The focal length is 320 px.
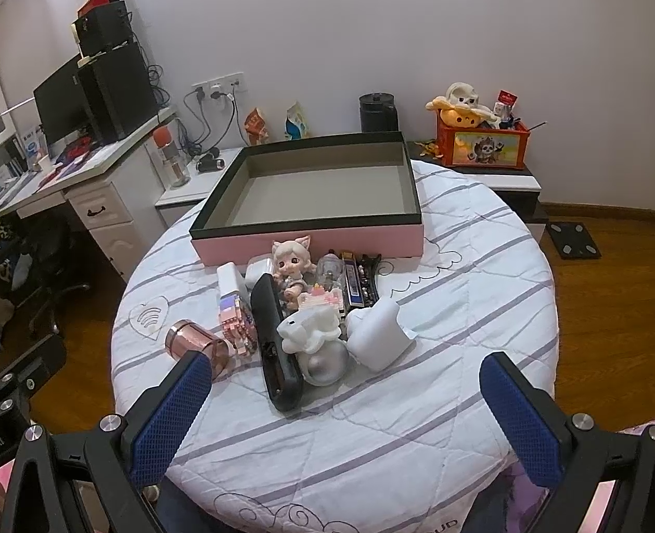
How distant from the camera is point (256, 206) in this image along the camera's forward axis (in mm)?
486

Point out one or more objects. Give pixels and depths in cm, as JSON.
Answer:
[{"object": "black pot", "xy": [379, 113], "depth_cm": 104.9}, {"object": "white toy", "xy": [308, 329], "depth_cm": 24.9}, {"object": "round quilted table", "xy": [401, 418], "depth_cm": 23.8}, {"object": "cat-eared doll", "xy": [293, 265], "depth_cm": 33.3}, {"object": "rose-gold canister", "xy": [193, 342], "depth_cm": 28.0}, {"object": "long black case", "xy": [274, 339], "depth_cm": 28.3}]

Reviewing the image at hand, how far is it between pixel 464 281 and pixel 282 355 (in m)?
0.205

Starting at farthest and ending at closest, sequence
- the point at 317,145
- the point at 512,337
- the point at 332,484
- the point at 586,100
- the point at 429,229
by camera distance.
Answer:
the point at 586,100
the point at 317,145
the point at 429,229
the point at 512,337
the point at 332,484

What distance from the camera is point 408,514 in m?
0.186

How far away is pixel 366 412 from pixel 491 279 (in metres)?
0.198

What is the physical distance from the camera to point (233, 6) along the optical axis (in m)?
0.901

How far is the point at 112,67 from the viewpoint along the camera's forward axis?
84.3 cm

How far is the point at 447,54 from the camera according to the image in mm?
962

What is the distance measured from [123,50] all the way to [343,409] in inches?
56.40

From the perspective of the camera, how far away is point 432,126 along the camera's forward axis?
3.904 ft

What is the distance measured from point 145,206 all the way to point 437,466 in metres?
1.280

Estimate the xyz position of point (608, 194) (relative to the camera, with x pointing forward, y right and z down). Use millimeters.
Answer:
(1207, 1518, -393)

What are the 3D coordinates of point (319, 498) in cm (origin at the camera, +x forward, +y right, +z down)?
(20.1, -0.8, 18.0)

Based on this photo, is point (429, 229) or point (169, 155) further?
point (169, 155)

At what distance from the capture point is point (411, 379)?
0.855 feet

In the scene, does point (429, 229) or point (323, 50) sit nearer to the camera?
point (429, 229)

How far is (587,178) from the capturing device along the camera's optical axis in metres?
1.187
